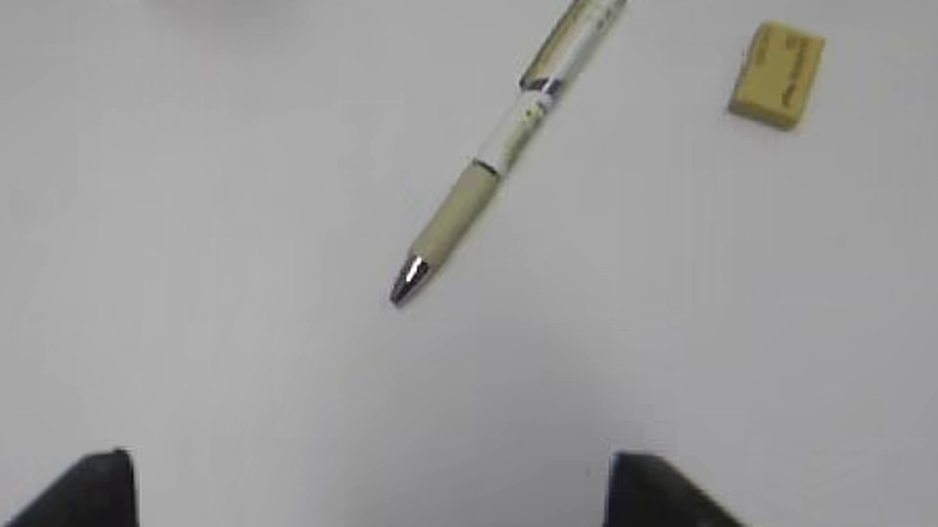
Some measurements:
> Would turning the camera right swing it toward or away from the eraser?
toward
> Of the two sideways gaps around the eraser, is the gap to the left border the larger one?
yes
